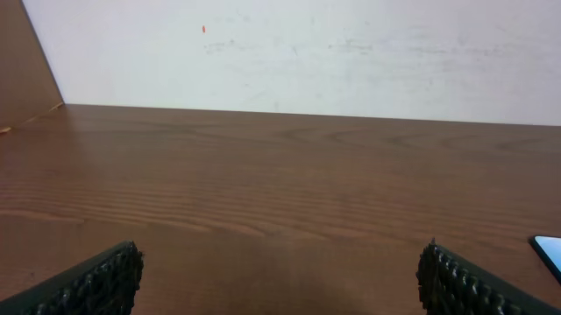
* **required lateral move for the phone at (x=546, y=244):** Right.
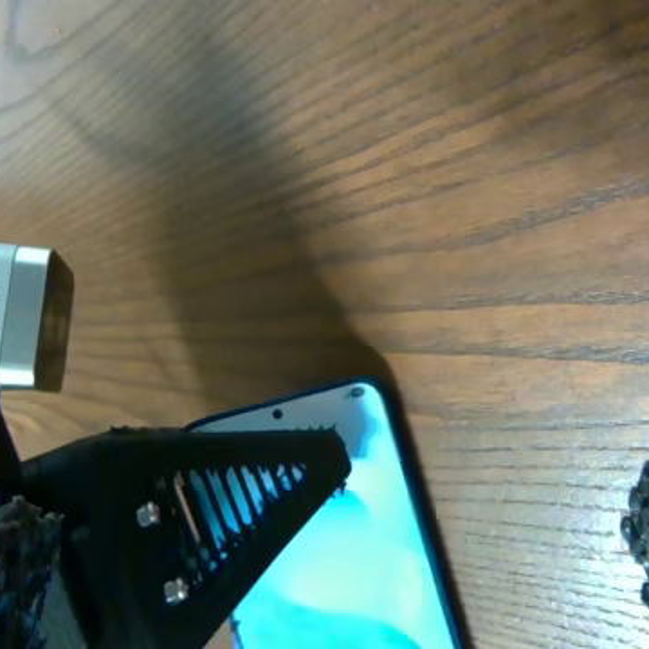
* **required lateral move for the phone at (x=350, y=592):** Right.
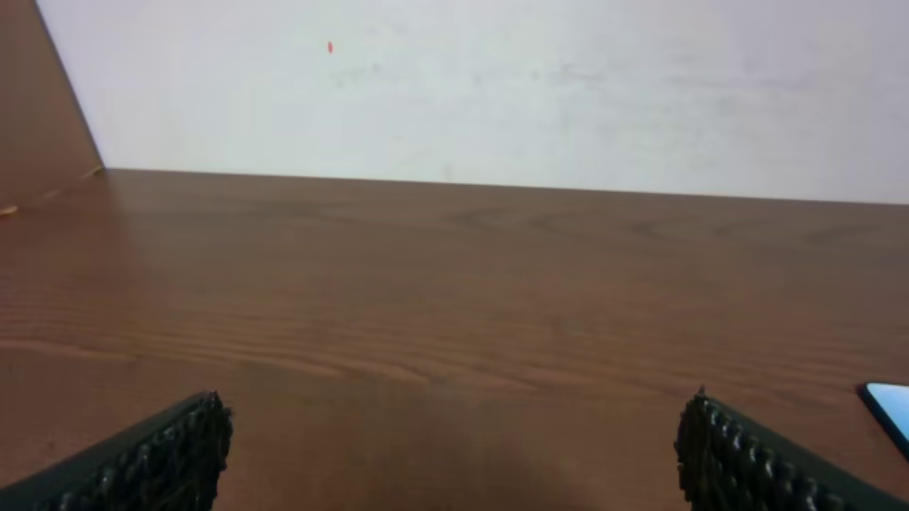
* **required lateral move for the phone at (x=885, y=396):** Right.
